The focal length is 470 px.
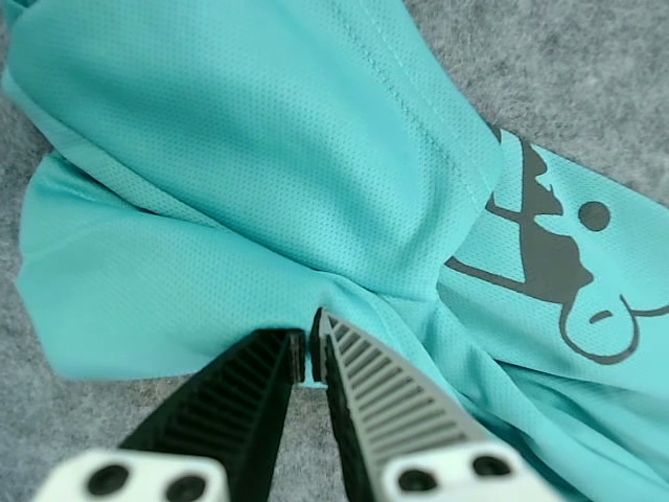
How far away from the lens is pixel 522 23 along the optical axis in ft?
0.51

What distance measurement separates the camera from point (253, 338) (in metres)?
0.12

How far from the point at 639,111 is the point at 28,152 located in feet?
0.69

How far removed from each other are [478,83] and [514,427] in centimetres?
11.7

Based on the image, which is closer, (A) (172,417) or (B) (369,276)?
(A) (172,417)

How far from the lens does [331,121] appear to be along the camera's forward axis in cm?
13.2

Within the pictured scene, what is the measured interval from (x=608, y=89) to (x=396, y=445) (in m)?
0.15

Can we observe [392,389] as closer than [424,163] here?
Yes

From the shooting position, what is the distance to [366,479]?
3.08 inches

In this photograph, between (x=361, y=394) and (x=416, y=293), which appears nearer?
(x=361, y=394)

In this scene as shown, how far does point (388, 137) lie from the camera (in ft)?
0.46

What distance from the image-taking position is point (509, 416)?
0.16 metres

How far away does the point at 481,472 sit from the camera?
0.07 meters

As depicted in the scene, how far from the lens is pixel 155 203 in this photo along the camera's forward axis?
0.470ft

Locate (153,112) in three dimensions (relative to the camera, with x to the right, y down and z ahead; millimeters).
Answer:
(-48, -38, 134)

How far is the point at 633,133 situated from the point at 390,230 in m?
0.10

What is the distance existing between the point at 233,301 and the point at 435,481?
72 mm

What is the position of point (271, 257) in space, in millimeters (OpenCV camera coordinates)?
(-16, 3, 138)

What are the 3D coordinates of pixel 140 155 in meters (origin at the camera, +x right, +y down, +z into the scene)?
(-0.054, -0.027, 0.139)

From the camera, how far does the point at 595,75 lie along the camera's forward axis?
6.43 inches

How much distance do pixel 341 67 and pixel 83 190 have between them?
0.09 metres
